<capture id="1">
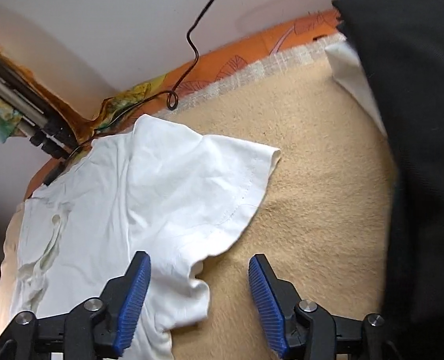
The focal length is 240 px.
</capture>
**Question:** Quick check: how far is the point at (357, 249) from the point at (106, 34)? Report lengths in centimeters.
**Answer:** 32.6

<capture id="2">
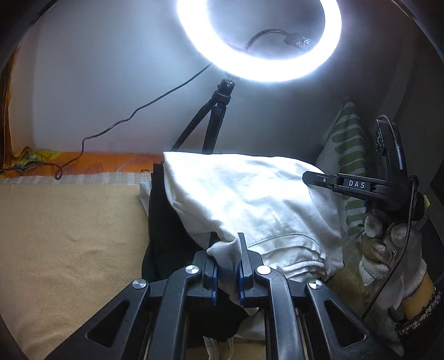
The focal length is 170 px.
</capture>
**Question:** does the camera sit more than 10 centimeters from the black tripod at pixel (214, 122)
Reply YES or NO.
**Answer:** YES

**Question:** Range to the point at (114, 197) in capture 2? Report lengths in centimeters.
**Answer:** 21.0

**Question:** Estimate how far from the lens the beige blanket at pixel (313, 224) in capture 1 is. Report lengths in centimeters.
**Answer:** 12.3

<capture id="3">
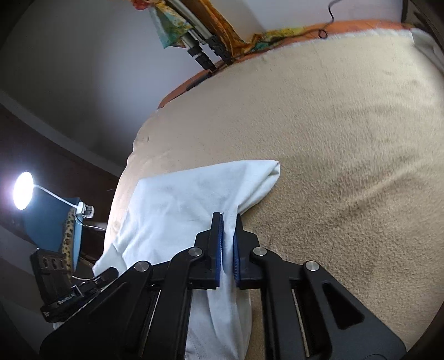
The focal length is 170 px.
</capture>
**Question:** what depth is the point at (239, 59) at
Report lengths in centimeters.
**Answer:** 26.4

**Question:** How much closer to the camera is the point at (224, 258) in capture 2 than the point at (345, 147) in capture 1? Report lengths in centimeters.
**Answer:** 4.4

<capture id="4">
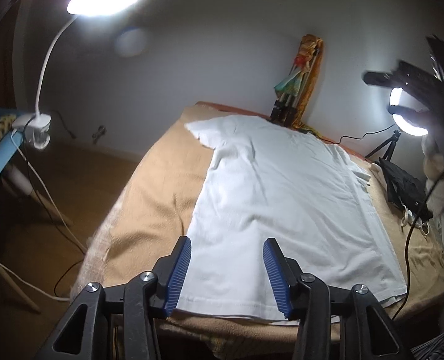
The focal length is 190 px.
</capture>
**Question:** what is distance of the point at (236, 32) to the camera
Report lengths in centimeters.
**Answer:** 46.5

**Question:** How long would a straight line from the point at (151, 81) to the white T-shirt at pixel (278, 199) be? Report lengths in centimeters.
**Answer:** 61.7

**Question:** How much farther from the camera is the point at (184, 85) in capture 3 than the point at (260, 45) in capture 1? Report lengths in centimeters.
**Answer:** 18.6

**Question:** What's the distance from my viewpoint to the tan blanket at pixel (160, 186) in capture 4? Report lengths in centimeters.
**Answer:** 27.2

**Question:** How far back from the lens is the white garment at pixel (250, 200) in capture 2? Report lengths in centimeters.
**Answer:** 17.3

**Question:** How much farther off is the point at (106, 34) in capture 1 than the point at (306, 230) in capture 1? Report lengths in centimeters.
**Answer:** 11.3

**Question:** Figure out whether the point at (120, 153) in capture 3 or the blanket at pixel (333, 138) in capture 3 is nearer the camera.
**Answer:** blanket at pixel (333, 138) in capture 3

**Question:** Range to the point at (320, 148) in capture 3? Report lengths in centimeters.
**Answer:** 11.6

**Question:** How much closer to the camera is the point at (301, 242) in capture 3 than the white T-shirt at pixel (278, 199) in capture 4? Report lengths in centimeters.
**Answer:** 20.1

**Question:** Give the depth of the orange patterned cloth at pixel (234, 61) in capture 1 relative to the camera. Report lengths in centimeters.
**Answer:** 23.9

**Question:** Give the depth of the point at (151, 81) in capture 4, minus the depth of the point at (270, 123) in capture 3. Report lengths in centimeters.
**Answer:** 44.6

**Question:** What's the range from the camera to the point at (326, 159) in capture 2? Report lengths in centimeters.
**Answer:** 53.0

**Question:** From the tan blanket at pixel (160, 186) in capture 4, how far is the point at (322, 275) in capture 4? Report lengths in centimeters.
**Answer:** 26.2

